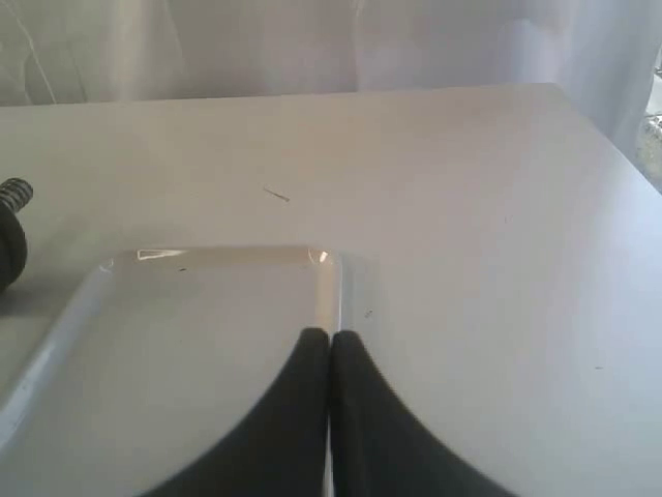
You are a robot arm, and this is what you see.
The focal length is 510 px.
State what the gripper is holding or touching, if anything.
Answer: The gripper does not appear to be holding anything.
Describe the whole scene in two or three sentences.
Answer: A pale, smooth tabletop with a few small dark marks fills most of the view, and a shallow tray with a raised rim and rounded corners sits on its left side. Dark gripper fingers reach in from the bottom, and part of a dark round object with a ridged piece shows at the left edge. Behind the table hangs a translucent, whitish sheet.
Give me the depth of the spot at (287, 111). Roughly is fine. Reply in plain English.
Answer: The estimated depth of the spot at (287, 111) from the camera is 0.60 m.
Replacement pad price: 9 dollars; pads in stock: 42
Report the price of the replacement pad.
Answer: The replacement pad costs 9 dollars.
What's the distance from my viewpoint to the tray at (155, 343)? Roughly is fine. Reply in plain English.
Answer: The estimated depth of the tray at (155, 343) from the camera is 0.32 m.
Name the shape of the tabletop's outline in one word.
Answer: Rectangular
